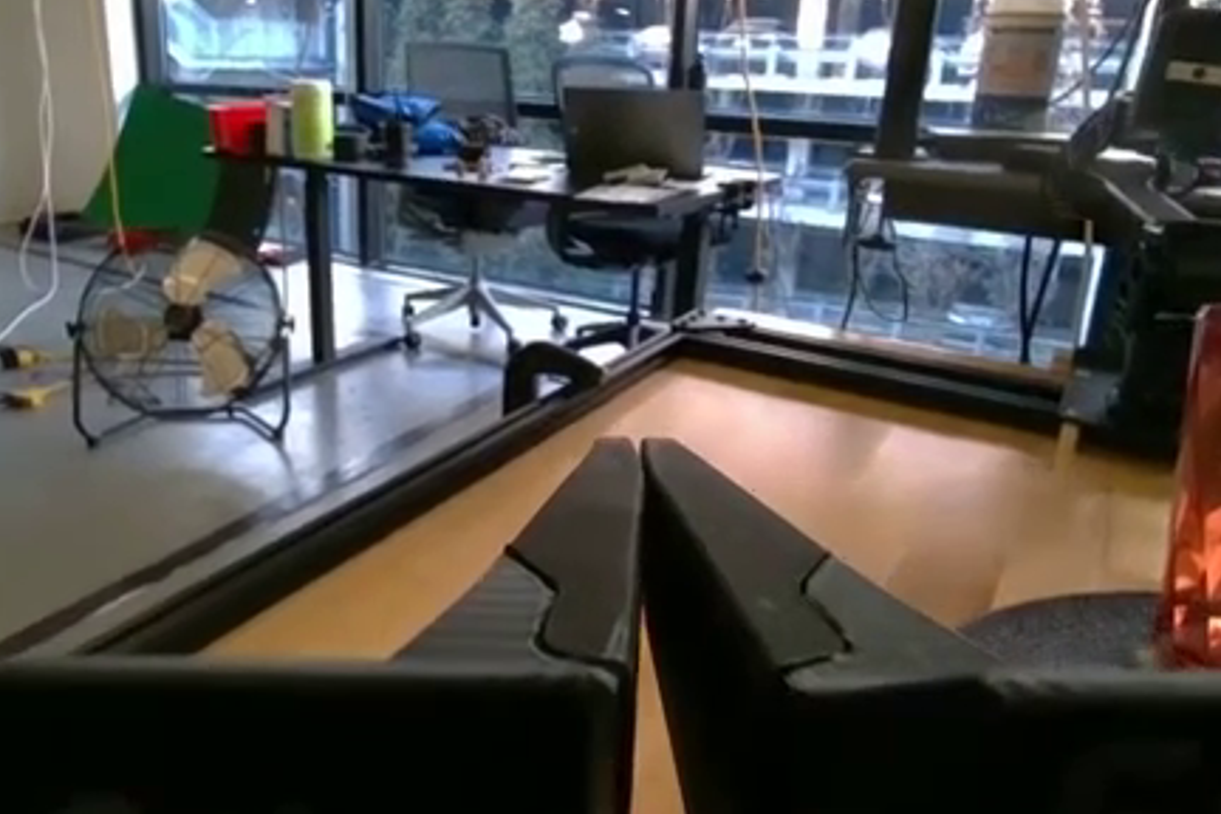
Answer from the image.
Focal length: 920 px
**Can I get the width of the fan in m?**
0.5 meters

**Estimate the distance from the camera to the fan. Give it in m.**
2.4 meters

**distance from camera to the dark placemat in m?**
0.4 meters

